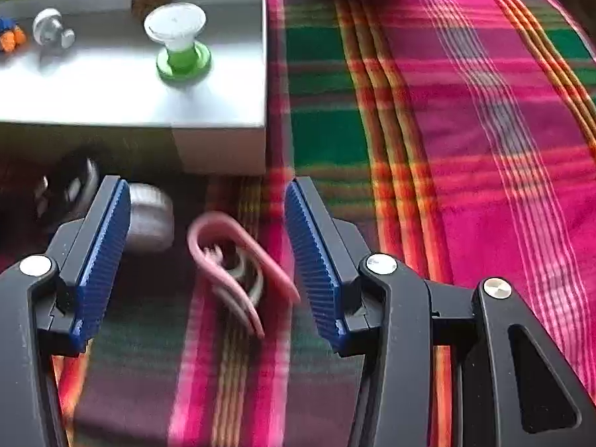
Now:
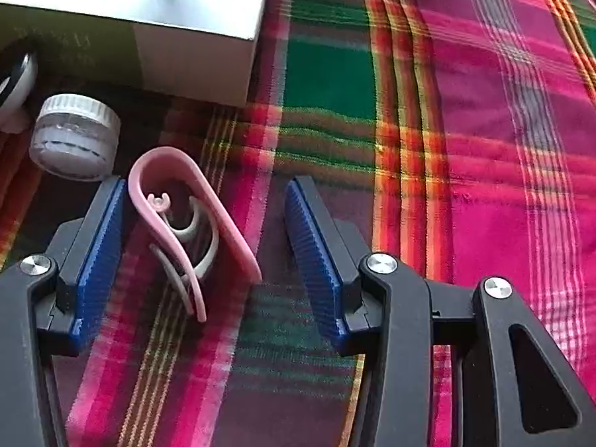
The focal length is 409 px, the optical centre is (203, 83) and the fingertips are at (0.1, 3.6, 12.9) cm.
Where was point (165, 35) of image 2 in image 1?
[197, 133]
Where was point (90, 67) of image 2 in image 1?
[138, 161]
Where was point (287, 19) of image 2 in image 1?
[287, 95]
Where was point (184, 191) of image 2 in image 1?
[231, 244]
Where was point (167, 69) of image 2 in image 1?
[201, 156]
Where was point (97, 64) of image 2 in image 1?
[143, 159]
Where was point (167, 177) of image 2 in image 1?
[217, 236]
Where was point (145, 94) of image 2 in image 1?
[186, 176]
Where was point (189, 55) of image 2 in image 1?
[217, 144]
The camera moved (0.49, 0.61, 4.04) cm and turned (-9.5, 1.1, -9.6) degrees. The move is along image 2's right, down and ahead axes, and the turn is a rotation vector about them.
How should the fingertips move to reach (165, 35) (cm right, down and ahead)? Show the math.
Same point in image 1: (197, 133)
Lens distortion: small
With the camera's turn undone = (197, 133) rotated by (9.5, -1.1, 9.6) degrees = (187, 63)
Disparity in y = 63 - 35 = 28 px
Pixels from centre = 63 - 83 = -20 px
Depth = (focal length * move down - pixels from centre * move ahead) / disparity = (409 * 0.61 - (-20) * 4.04) / 28 = (249.49 - (-80.8)) / 28 = 330.29 / 28 = 11.8 cm
Right of the camera = (x - centre x) * depth / focal length = (165 - 203) * 11.8 / 409 = -1.1 cm
Down from the camera = (y - centre y) * depth / focal length = (35 - 83) * 11.8 / 409 = -1.4 cm
From the fingertips = (right, down, depth) - fingertips = (-1.1, -1.4, 11.8) - (0.1, 3.6, 12.9) = (-1.2, -5.0, -1.1) cm
If I closed now, would that point be between the fingertips? no
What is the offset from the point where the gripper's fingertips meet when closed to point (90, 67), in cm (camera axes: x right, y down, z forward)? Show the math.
Same point in image 1: (138, 161)
Lens distortion: small
With the camera's turn undone = (138, 161) rotated by (9.5, -1.1, 9.6) degrees = (125, 80)
Disparity in x = 125 - 90 = 35 px
Pixels from centre = 125 - 203 = -78 px
Depth = (focal length * move right - pixels from centre * move ahead) / disparity = (409 * 0.49 - (-78) * 4.04) / 35 = (200.41 - (-315.12)) / 35 = 515.53 / 35 = 14.7 cm
Right of the camera = (x - centre x) * depth / focal length = (90 - 203) * 14.7 / 409 = -4.1 cm
Down from the camera = (y - centre y) * depth / focal length = (67 - 83) * 14.7 / 409 = -0.6 cm
From the fingertips = (right, down, depth) - fingertips = (-4.1, -0.6, 14.7) - (0.1, 3.6, 12.9) = (-4.2, -4.2, 1.8) cm
If I closed now, would that point be between the fingertips? no
